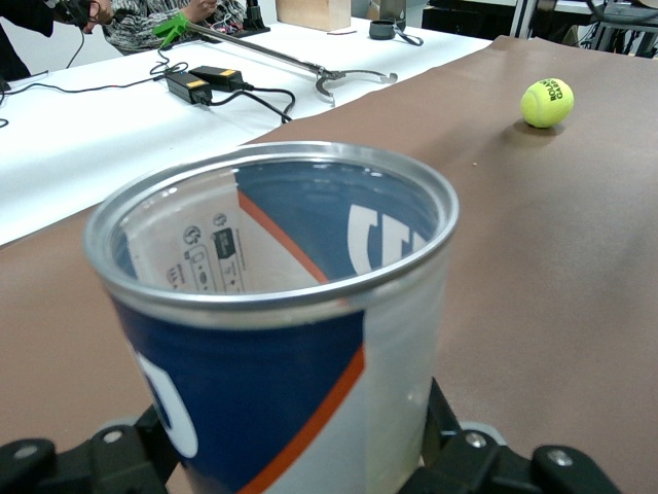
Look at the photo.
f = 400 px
Input: How far does the camera sit from the point at (552, 392)?
a. 59.0 cm b. 27.1 cm c. 128.2 cm d. 279.0 cm
Output: b
Input: please estimate depth for the point at (494, 461)
a. 64.6 cm b. 34.7 cm c. 10.0 cm d. 18.6 cm
Output: c
Input: What's the range from the camera to the point at (484, 163)?
a. 85.5 cm b. 52.0 cm
Output: b
Input: Depth check: which is nearer the camera, the point at (453, 368) or the point at (386, 55)?
a. the point at (386, 55) b. the point at (453, 368)
Output: b
Input: How far away from the viewer does the point at (453, 133) sit?
a. 59.3 cm b. 39.5 cm
Output: a
Input: Checking: how far is the point at (494, 461) from the point at (453, 133)?
a. 25.8 cm b. 11.9 cm c. 56.1 cm
Output: c
Input: Checking: how far is the point at (552, 392) from the point at (484, 163)?
a. 33.1 cm b. 19.4 cm c. 11.4 cm d. 56.5 cm
Output: a
Input: the depth at the point at (506, 385)?
a. 27.7 cm b. 38.8 cm
Output: a
